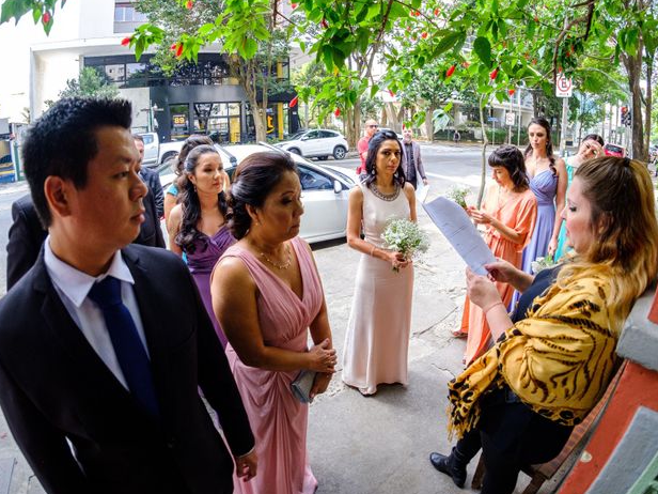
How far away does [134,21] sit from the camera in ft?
111

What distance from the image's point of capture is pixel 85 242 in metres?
1.26

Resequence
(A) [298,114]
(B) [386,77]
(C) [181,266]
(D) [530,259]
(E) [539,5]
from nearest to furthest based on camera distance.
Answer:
1. (C) [181,266]
2. (B) [386,77]
3. (D) [530,259]
4. (E) [539,5]
5. (A) [298,114]

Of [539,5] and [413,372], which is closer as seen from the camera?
[413,372]

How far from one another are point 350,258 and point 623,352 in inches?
235

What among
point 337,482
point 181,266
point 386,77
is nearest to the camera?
point 181,266

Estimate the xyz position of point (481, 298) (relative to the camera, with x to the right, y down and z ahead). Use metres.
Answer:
(0.66, 0.22, 2.01)

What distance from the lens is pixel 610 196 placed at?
5.06 ft

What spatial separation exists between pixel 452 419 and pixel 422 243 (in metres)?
1.53

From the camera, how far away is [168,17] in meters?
21.1

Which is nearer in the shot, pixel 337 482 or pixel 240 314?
pixel 240 314

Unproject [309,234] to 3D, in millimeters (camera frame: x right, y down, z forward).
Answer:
(-318, -199, 7530)

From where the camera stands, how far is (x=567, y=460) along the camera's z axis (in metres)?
2.35

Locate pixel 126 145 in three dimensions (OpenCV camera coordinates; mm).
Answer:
(-554, -277, 1277)

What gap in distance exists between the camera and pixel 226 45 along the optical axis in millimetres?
2663

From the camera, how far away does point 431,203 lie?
2371 mm

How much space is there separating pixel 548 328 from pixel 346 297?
13.6 ft

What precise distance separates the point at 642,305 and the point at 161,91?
32.6 metres

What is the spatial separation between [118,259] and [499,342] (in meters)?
1.38

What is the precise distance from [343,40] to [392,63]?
141 cm

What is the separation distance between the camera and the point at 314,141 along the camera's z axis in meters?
22.1

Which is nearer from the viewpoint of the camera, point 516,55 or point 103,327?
point 103,327

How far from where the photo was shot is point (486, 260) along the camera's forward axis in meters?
2.24
